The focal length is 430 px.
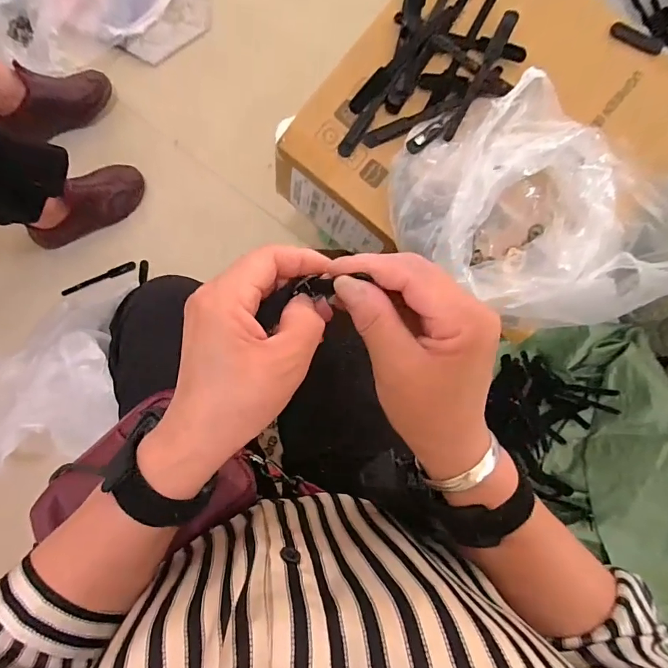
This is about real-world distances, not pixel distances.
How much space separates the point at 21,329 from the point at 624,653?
998mm

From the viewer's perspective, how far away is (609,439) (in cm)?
71.7

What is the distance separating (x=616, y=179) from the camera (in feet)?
1.680

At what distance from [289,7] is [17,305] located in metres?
0.820

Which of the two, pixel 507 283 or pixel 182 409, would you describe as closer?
pixel 182 409

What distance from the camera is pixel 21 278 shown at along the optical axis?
0.802 meters

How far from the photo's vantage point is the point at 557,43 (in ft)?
1.902

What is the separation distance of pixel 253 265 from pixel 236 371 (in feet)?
0.184

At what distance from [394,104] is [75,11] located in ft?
2.348

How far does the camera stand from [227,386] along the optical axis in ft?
0.666

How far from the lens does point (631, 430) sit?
69.9 centimetres

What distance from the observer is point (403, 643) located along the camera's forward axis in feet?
0.702

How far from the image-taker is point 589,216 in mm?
504

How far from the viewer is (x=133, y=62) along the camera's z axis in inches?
34.97

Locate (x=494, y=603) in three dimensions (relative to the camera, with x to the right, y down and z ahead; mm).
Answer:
(90, 156, 241)

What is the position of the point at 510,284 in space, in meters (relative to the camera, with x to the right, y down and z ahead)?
(0.178, -0.045, 0.490)

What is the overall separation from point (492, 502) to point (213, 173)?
827mm

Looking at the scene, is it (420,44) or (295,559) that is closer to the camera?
(295,559)

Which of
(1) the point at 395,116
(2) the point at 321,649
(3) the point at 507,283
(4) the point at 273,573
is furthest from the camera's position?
(1) the point at 395,116

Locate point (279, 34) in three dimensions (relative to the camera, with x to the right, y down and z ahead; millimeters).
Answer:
(-125, -600, 965)

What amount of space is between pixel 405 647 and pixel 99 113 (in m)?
0.998

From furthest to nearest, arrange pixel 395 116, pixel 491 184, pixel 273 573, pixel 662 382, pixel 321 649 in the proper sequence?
1. pixel 662 382
2. pixel 395 116
3. pixel 491 184
4. pixel 273 573
5. pixel 321 649

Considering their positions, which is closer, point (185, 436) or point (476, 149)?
point (185, 436)
